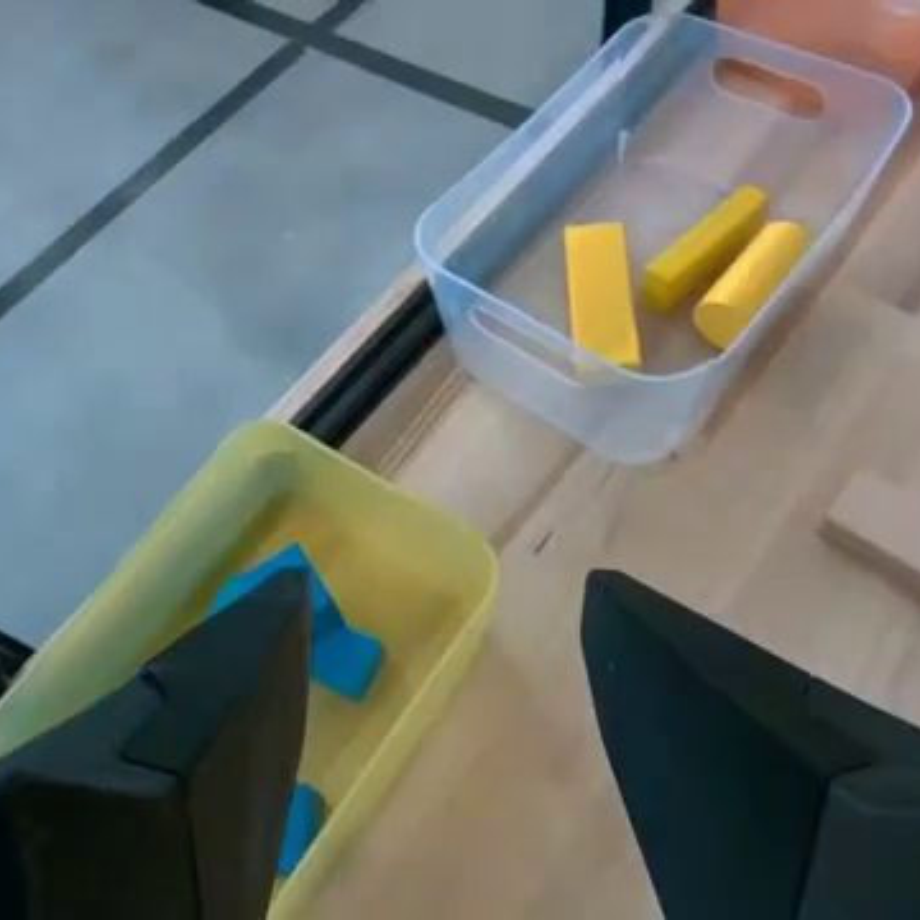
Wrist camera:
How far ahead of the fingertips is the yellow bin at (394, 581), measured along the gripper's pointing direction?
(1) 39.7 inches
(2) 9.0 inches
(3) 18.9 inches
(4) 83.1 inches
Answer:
2
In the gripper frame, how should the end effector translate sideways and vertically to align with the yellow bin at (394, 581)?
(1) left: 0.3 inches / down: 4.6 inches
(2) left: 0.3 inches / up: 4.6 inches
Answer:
1
